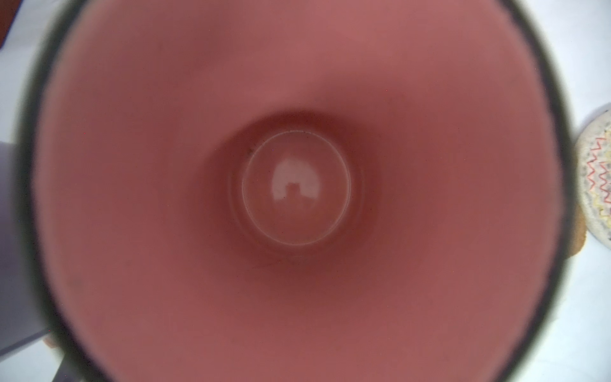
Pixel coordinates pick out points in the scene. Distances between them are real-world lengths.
The spot at pixel (x=542, y=69) and the spot at pixel (x=551, y=345) sit about 7.9 in from each other.
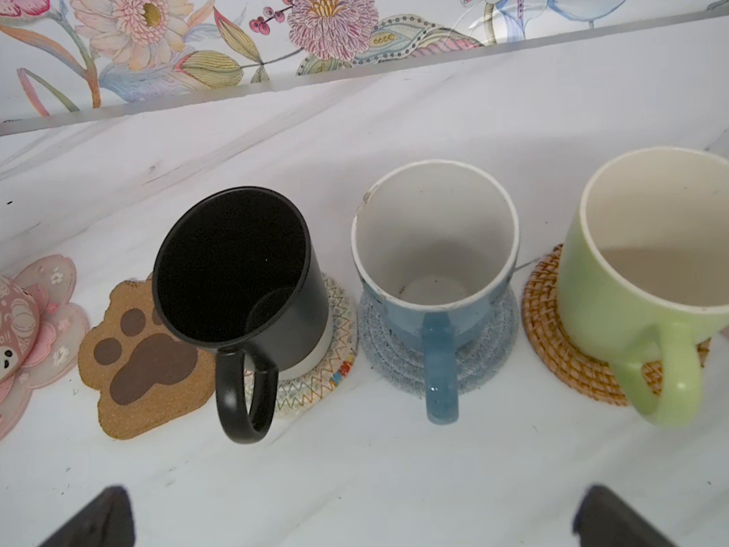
The spot at pixel (x=653, y=54) and the spot at pixel (x=711, y=416) sit about 11.3 in from each other.
